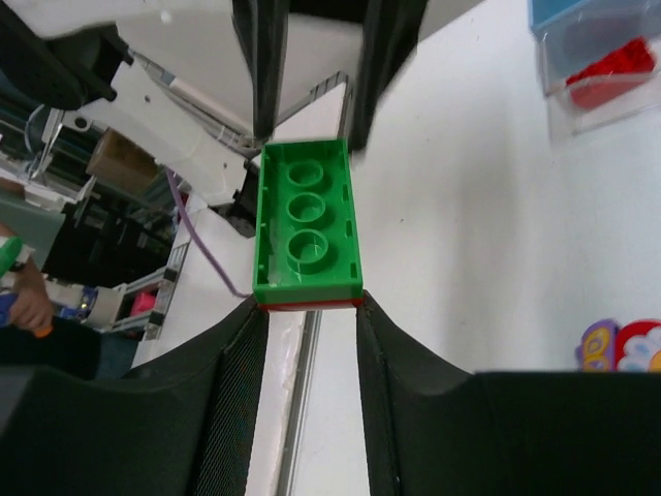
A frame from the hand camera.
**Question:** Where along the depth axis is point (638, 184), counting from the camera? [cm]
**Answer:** Point (638, 184) sits about 32.0 cm away.

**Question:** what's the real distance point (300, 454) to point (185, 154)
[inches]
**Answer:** About 14.6 in, straight-line.

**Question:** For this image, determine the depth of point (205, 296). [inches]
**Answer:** I'd say 32.2 in.

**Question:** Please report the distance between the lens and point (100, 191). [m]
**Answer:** About 3.120 m from the camera.

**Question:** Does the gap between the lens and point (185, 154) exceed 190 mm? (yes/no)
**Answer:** Yes

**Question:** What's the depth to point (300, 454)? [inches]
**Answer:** Looks like 18.4 in.

